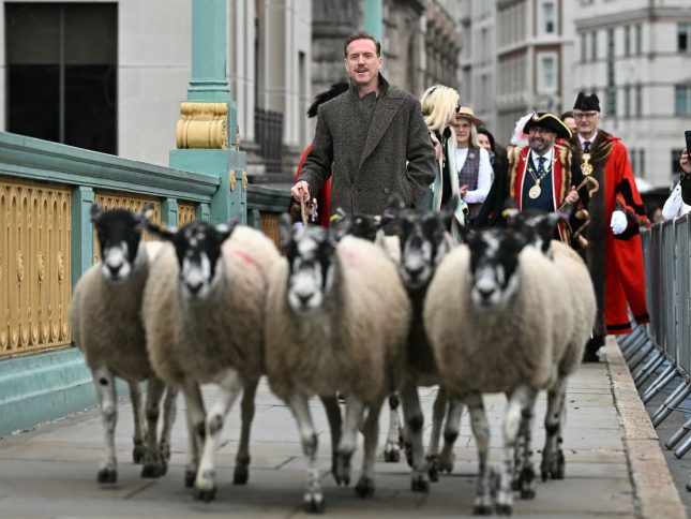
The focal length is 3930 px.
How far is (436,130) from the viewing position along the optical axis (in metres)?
24.8

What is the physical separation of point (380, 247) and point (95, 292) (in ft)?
4.10

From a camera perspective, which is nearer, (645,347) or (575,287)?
(575,287)

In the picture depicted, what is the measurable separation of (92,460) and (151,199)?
8559mm

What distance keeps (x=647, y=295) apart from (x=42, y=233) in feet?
59.8

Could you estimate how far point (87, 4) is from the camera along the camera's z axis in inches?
1775

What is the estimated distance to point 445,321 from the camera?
1553cm

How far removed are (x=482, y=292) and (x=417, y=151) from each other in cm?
659

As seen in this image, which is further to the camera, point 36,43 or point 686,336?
point 36,43

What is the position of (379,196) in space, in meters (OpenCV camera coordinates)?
(0.18, -0.34, 21.19)

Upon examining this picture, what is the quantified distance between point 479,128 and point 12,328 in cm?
1365

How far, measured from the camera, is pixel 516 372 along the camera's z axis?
50.6 ft

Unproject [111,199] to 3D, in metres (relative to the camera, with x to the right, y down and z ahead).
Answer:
(-1.47, -0.38, 24.84)

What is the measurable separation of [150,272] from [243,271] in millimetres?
758

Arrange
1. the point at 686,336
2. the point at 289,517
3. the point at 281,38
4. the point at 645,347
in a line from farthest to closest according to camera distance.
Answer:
the point at 281,38
the point at 645,347
the point at 686,336
the point at 289,517

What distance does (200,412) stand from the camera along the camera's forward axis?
16262mm

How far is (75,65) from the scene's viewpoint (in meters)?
45.5

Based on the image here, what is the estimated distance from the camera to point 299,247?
49.0 feet

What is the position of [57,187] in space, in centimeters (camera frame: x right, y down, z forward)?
(-167, -42, 2274)

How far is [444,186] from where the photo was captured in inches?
1000

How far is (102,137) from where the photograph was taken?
151 ft

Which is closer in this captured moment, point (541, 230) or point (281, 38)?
point (541, 230)

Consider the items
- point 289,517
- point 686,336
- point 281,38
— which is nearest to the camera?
point 289,517
